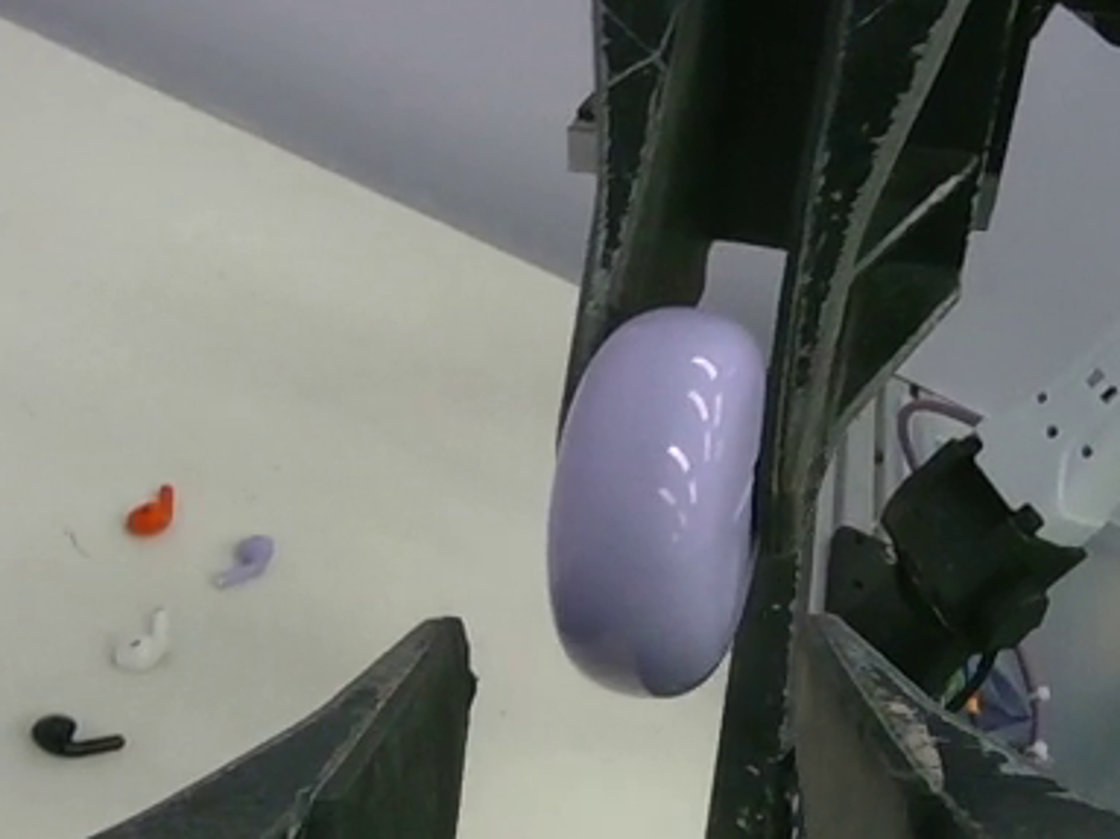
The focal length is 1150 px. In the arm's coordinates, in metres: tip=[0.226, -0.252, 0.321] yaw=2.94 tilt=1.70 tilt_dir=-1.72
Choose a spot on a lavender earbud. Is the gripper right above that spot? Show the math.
Lavender earbud: pixel (662, 437)
Spot straight below the gripper: (625, 633)
Gap right in the image ≈ -0.008 m (measured parallel to the ground, though from here the point appears right of the landing spot)
Gap up in the image ≈ -0.002 m
Image right, in the arm's axes = (cos(yaw), sin(yaw)) = (cos(2.94), sin(2.94)) = (-0.980, 0.200)
Image up, in the arm's axes = (-sin(yaw), cos(yaw)) = (-0.200, -0.980)
Move = gap right * image right + gap up * image up = -0.008 * (-0.980, 0.200) + (-0.002) * (-0.200, -0.980) = (0.008, 0.000) m
New position = tip + move = (0.226, -0.252) + (0.008, 0.000) = (0.234, -0.252) m
Length of the move = sqrt(0.008^2 + 0.000^2) = 0.008 m
Lined up (within 0.02 m)? 0.008 < 0.02, so yes
